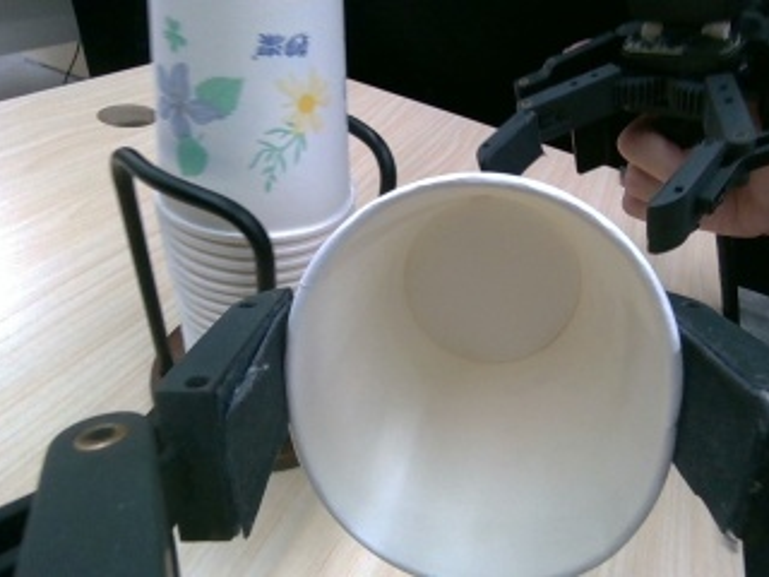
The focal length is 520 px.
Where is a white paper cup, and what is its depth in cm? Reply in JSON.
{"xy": [486, 364], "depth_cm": 11.8}
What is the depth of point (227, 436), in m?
0.066
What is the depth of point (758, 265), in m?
1.565
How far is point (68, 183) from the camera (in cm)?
36.4
